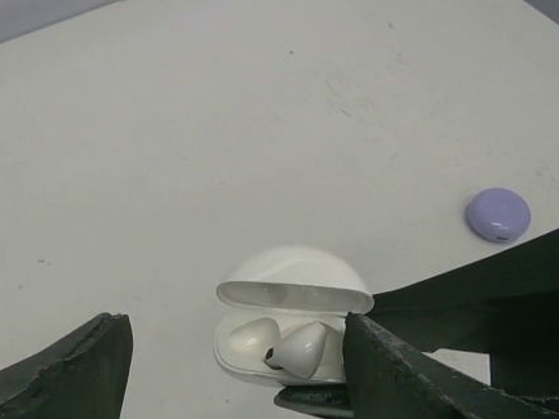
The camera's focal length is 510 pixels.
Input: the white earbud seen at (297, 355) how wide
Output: 1.3 cm
